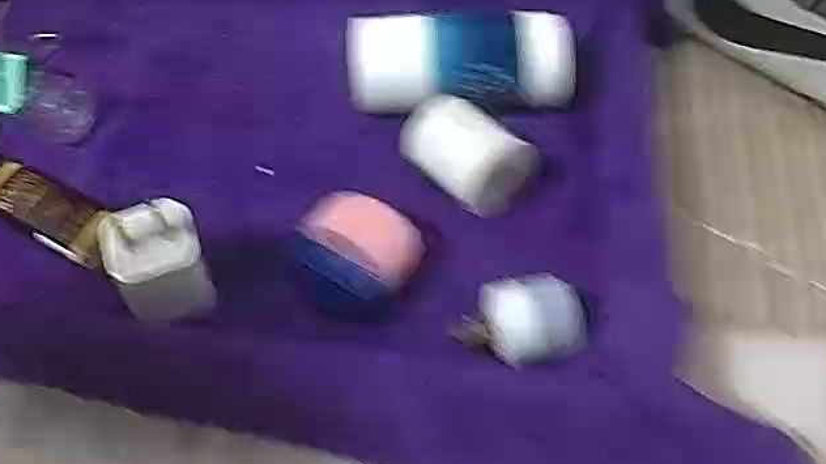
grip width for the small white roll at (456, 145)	0.028 metres
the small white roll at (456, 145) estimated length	0.044 metres
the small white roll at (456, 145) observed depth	0.258 metres
